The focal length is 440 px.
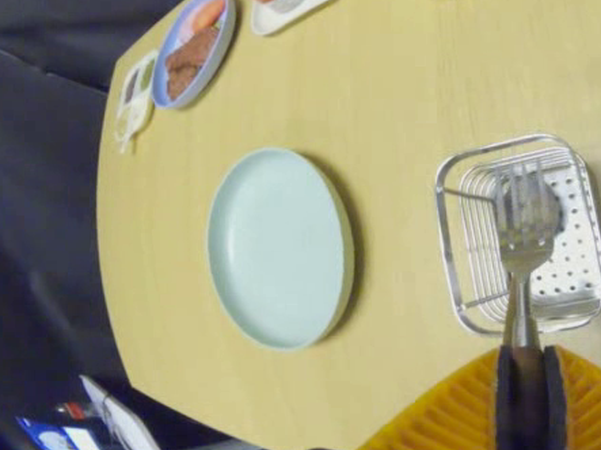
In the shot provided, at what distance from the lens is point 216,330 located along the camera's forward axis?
53.7cm

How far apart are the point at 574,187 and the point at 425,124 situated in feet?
0.448

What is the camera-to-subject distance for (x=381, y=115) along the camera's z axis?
0.362 m

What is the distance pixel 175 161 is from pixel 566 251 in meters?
0.537

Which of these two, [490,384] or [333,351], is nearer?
[490,384]

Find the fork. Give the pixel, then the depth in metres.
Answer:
(524, 228), 0.157 metres

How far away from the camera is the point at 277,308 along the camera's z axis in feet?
1.443

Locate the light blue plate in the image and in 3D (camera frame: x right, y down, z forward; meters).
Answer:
(280,250), at (-0.022, 0.028, 0.437)

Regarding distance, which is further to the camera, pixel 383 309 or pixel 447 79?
pixel 383 309

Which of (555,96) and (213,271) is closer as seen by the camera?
(555,96)

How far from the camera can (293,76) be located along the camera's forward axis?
0.451m

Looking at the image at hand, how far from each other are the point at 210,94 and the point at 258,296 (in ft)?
1.008

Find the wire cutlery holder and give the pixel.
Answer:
(468, 263)

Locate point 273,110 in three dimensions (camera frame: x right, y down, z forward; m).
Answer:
(-0.036, -0.136, 0.468)

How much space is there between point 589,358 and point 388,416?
19.2 cm

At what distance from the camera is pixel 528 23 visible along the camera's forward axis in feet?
0.880

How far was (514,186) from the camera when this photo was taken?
166 millimetres

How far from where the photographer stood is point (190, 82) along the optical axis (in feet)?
1.912

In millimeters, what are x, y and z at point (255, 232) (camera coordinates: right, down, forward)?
(-49, 10, 463)

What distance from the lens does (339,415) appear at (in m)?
0.398
